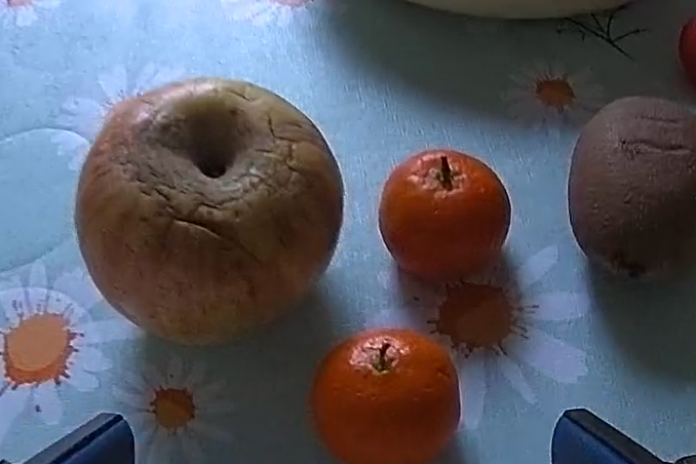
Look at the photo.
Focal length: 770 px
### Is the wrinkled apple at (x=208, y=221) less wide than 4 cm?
No

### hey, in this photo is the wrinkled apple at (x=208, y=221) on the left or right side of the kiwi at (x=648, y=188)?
left

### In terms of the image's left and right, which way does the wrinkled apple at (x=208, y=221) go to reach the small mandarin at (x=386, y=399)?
right

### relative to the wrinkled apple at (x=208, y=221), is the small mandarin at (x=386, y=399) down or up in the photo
down

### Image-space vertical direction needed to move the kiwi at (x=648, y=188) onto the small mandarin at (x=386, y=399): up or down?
down

